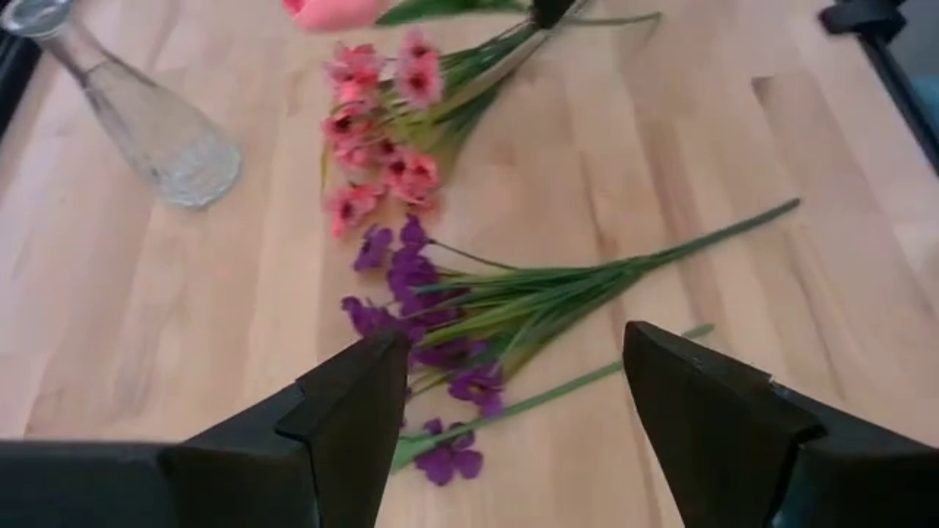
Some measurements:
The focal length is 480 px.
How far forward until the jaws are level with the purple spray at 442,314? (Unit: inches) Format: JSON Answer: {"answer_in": 6.2}
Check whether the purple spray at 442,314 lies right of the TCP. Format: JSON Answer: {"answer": false}
